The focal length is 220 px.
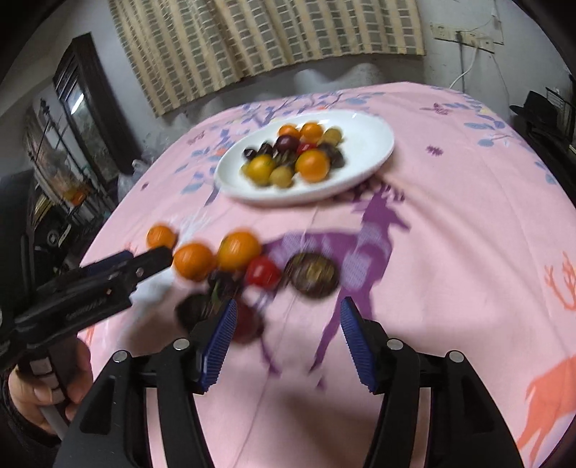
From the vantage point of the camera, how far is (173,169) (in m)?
0.45

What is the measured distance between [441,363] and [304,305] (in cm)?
11.7

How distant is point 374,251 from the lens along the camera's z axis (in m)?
0.18

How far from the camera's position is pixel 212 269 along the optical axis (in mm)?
202

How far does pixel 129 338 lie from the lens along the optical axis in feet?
0.62

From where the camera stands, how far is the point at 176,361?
6.4cm

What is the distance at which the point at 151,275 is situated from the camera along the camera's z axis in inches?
5.35

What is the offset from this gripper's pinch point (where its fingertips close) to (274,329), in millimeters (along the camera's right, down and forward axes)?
(-12, 29, 34)

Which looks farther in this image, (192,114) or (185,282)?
(192,114)

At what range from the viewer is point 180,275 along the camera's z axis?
195mm

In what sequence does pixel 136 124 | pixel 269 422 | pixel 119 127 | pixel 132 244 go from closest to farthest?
1. pixel 269 422
2. pixel 132 244
3. pixel 119 127
4. pixel 136 124

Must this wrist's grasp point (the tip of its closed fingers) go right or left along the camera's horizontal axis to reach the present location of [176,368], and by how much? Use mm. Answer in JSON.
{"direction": "left", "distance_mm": 40}

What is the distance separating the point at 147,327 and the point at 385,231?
0.868 ft

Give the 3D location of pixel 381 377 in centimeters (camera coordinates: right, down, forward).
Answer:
(3.2, 4.6, 6.3)

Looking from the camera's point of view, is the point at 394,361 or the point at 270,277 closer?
the point at 394,361

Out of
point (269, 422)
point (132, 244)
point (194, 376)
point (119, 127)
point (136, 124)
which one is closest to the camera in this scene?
point (194, 376)

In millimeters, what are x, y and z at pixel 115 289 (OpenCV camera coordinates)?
(-92, 23, 89)

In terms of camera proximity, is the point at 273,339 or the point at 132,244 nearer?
the point at 273,339

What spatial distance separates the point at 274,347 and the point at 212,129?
0.59 metres

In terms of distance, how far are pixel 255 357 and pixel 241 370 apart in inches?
0.61

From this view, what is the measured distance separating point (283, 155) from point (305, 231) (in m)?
0.12

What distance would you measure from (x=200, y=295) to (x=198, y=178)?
0.28 meters

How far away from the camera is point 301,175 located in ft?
0.81

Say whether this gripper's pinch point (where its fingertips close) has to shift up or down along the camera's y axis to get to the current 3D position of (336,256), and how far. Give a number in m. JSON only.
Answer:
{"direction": "up", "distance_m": 0.027}

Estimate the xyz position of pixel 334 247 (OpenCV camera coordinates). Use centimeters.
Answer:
(3.9, 0.2, 18.9)

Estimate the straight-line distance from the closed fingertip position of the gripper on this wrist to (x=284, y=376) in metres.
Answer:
0.06

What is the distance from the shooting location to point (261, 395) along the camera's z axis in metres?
0.13
